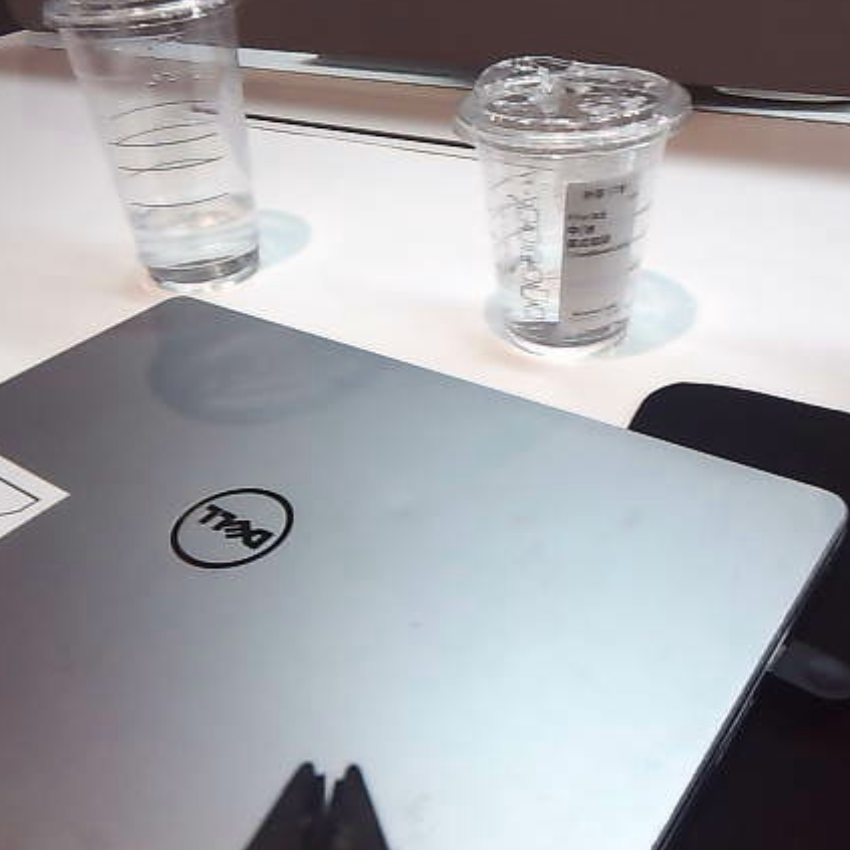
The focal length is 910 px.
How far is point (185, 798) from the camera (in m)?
0.218
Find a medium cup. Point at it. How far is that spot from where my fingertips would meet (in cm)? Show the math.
Where the fingertips would meet: at (334, 805), depth: about 9.6 cm
Medium cup: at (571, 135), depth: about 34.7 cm
Forward = object depth - fingertip depth = 34.7 - 9.6 = 25.1 cm
Right of the fingertips: about 6.7 cm
Down from the fingertips: about -15.6 cm
Straight-line distance = sqrt(forward^2 + right^2 + down^2) = sqrt(25.1^2 + 6.7^2 + (-15.6)^2) = 30.3 cm
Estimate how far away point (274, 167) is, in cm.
65.5
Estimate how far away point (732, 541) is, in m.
0.272
